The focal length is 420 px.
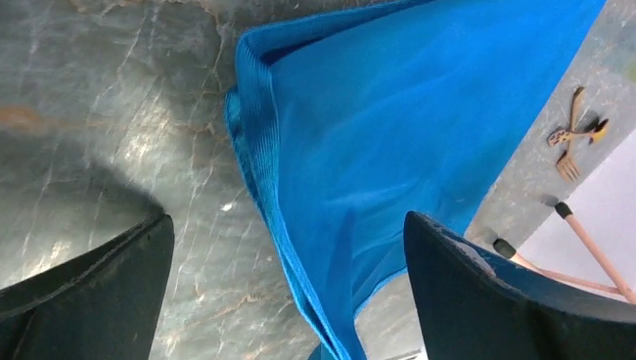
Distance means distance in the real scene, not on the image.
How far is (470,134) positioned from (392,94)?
94mm

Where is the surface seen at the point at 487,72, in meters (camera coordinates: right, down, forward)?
(0.084, -0.053, 0.213)

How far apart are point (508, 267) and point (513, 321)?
0.85 inches

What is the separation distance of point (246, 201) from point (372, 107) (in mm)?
64

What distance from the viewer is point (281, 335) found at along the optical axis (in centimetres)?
30.0

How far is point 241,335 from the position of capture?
0.839 ft

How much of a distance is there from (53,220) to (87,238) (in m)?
0.015

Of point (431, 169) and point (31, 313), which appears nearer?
point (31, 313)

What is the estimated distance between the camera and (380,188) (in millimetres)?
219

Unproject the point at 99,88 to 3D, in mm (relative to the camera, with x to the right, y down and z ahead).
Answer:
(-56, -23, 103)

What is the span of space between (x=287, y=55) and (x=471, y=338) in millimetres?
92

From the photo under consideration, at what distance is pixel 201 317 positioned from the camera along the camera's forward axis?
0.211 m

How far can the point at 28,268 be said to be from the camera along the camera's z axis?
12.4cm

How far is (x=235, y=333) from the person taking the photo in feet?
0.813

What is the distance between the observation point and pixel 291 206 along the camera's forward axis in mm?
174

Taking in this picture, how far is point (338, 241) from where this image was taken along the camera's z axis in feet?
0.717

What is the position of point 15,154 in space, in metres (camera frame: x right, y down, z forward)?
(-0.076, -0.006, 0.100)

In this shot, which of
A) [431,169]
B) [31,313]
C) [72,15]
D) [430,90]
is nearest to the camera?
[31,313]

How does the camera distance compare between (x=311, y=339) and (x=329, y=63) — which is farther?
(x=311, y=339)

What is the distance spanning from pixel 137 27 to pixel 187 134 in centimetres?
3.9

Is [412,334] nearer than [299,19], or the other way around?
[299,19]

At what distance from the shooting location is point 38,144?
0.102 metres

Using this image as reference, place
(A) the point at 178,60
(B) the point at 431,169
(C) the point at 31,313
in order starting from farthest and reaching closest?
(B) the point at 431,169 → (A) the point at 178,60 → (C) the point at 31,313
